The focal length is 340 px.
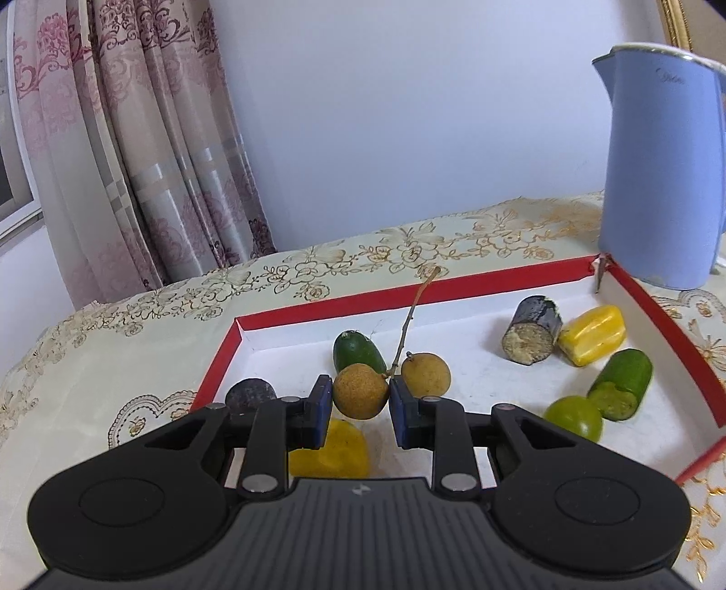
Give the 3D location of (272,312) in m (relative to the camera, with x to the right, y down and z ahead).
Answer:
(-0.071, 0.008, 0.266)

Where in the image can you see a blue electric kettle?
[662,164]

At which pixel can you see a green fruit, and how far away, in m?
(358,351), 0.202 m

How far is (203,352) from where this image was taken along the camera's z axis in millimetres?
288

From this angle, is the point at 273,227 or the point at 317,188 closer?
the point at 317,188

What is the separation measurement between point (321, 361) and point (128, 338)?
26.8cm

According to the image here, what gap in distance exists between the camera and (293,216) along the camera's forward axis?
1.13 meters

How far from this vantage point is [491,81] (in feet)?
2.30

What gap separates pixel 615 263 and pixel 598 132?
0.76 metres

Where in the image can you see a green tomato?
[574, 417]

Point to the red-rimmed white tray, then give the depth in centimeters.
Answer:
[317, 307], 26.4 centimeters

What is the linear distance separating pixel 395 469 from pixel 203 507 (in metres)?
0.13

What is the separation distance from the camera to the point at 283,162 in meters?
1.03

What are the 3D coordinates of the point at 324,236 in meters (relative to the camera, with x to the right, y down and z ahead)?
(-0.125, -0.223, 1.139)

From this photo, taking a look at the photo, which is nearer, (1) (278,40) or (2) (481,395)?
(2) (481,395)

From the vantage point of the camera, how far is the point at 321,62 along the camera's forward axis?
0.80 m

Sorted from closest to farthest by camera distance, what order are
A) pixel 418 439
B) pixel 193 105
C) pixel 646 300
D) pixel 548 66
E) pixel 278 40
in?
pixel 418 439
pixel 646 300
pixel 548 66
pixel 193 105
pixel 278 40

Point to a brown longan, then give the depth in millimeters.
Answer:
(360, 390), 127 millimeters

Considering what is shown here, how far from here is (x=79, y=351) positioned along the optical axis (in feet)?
1.11

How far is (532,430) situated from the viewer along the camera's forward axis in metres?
0.08

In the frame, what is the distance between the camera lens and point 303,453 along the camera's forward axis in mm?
153

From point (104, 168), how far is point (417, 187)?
2.755 feet
